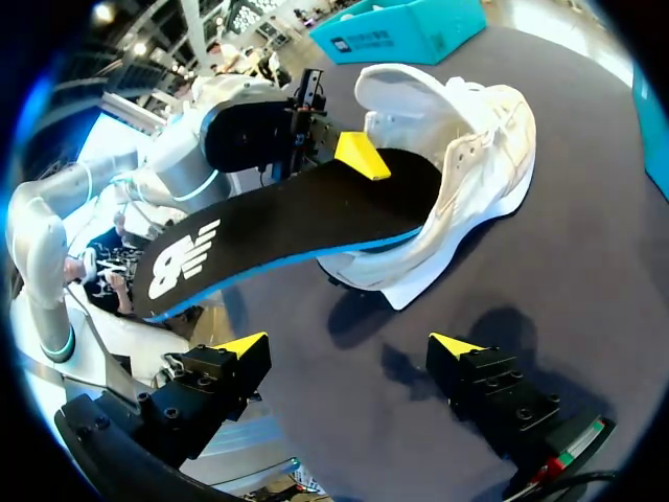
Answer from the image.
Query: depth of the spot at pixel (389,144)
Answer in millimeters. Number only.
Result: 176
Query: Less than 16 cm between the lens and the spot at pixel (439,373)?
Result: Yes
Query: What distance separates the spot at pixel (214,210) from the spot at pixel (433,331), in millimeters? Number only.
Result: 201
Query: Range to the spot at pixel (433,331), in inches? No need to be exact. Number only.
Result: 8
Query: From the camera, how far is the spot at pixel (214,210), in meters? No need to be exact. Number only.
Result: 0.10
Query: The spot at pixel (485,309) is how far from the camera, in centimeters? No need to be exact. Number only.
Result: 17
